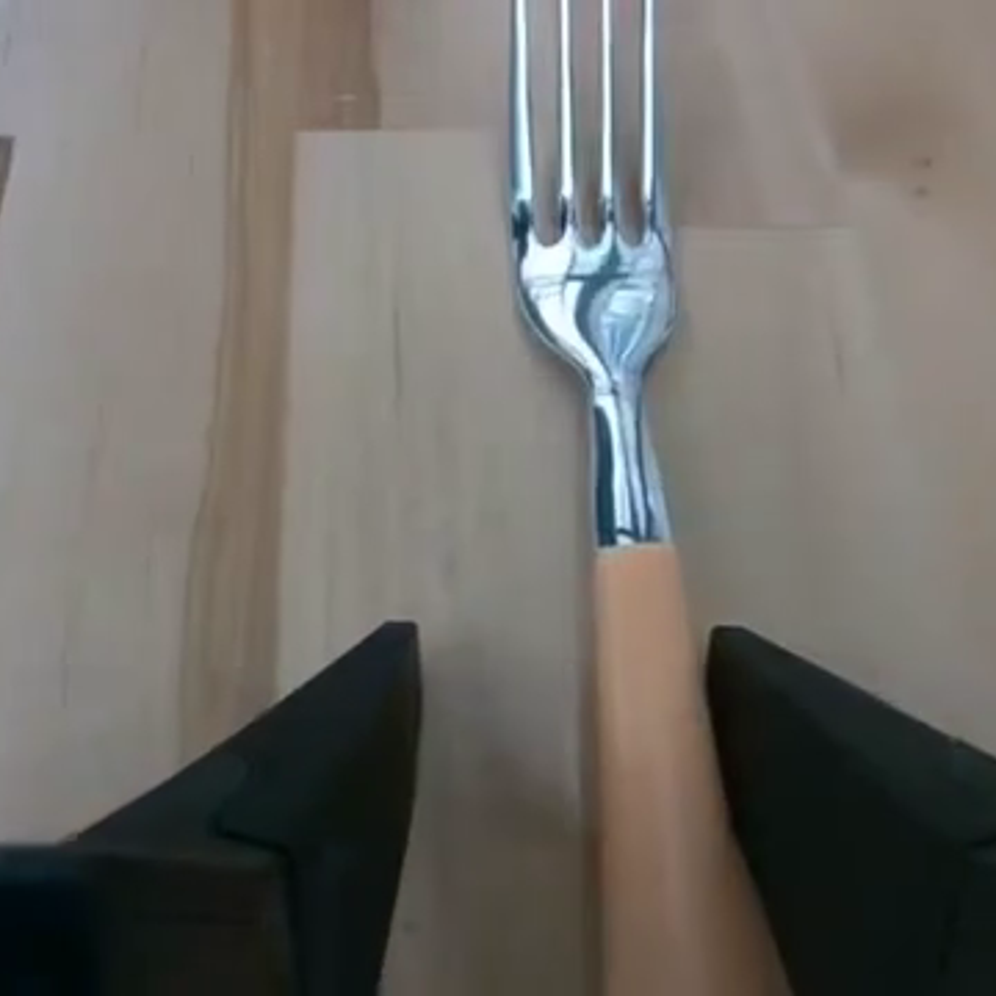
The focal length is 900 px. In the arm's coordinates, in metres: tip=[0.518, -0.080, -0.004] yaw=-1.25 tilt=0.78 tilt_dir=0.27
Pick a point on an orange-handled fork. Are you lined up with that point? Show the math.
Orange-handled fork: pixel (657, 748)
Spot straight below the gripper: (564, 666)
Error right in the image ~ 0.010 m
Error up in the image ~ -0.011 m
Image right, in the arm's axes = (cos(yaw), sin(yaw)) = (cos(-1.25), sin(-1.25)) = (0.315, -0.949)
Image up, in the arm's axes = (-sin(yaw), cos(yaw)) = (0.949, 0.315)
Move = error right * image right + error up * image up = 0.010 * (0.315, -0.949) + (-0.011) * (0.949, 0.315) = (-0.007, -0.013) m
New position = tip + move = (0.518, -0.080) + (-0.007, -0.013) = (0.511, -0.093) m
Length of the move = sqrt((-0.007)**2 + (-0.013)**2) = 0.015 m
Lined up (within 0.02 m)? 0.015 < 0.02, so yes
